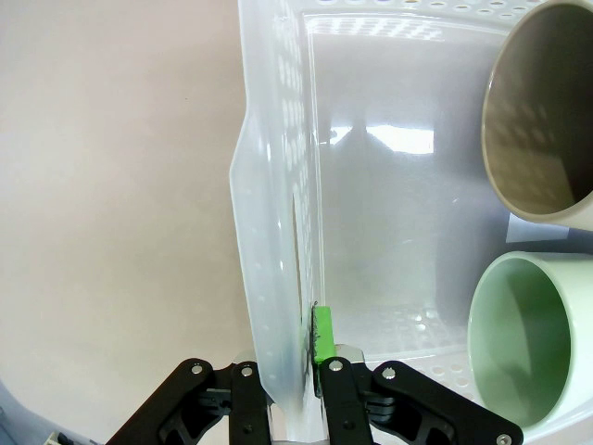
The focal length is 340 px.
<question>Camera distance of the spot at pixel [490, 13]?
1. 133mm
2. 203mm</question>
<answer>1</answer>
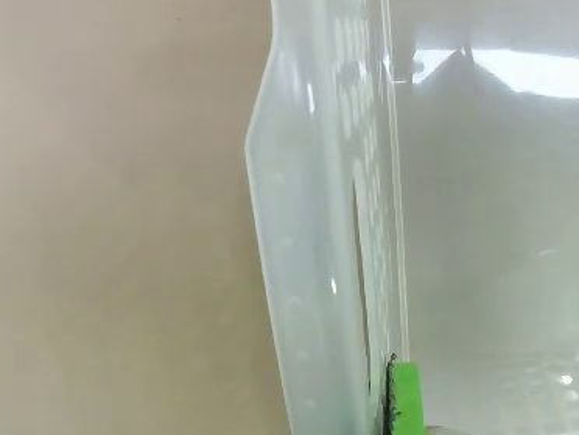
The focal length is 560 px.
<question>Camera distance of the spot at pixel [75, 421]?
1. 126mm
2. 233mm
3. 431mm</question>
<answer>2</answer>
